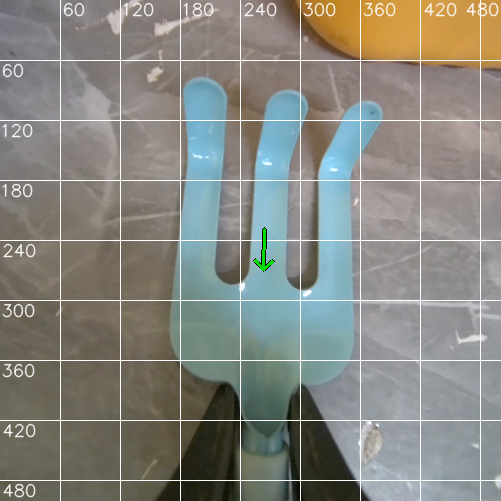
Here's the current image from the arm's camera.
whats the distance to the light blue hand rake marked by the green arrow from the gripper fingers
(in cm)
The light blue hand rake marked by the green arrow lies roughly 4.2 centimetres from the fingertips.
